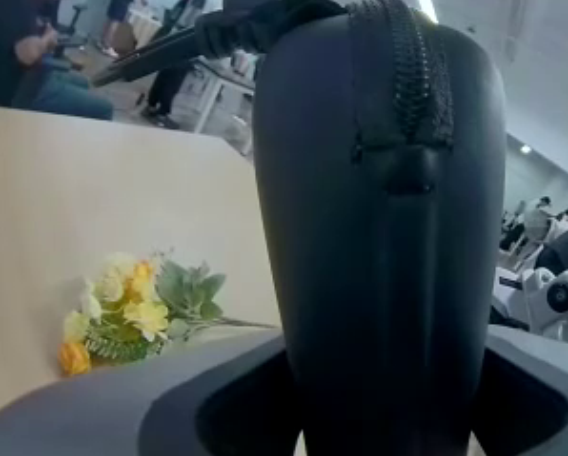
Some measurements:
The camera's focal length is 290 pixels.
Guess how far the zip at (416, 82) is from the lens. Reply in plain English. The z-distance from the camera to the zip at (416, 82) is 2.0 in.
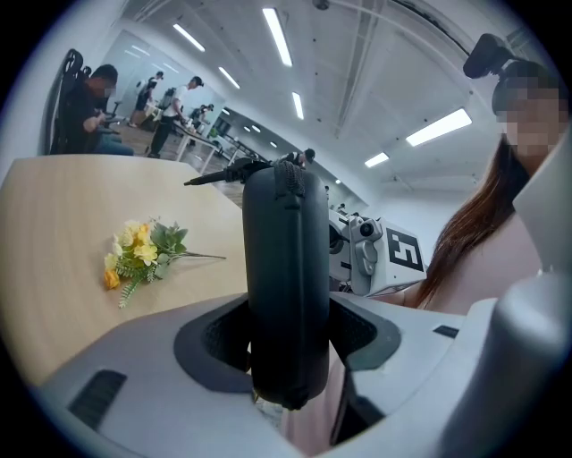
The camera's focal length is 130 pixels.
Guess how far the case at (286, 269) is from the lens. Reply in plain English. The z-distance from the camera to the case at (286, 269) is 3.0 in.
